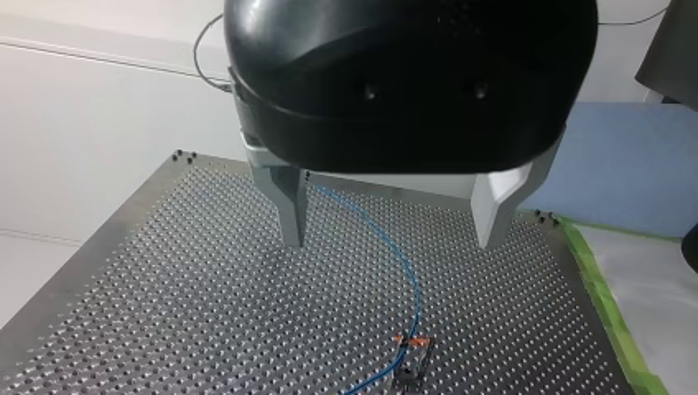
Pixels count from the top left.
From where this photo was taken, how far away is the point at (232, 142) (m)? Answer in JSON.
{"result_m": 1.55}

The point at (134, 190) is how far from the camera (m)? Answer in JSON.
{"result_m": 1.68}

What is the distance between the camera and the point at (4, 264) (m)? Answer in JSON.
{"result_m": 1.70}

Depth estimate for the point at (145, 208), please. Answer in m. Answer in JSON.
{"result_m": 0.85}

Is the point at (211, 329) more in the foreground than the point at (618, 83)? Answer in JSON.
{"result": true}

Estimate the distance from the camera to the point at (83, 144). Answer in m. Answer in JSON.
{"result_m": 1.60}

How far apart are the point at (4, 264) and the point at (211, 329) in real space, point to point (m)? Answer in JSON.
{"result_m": 1.46}

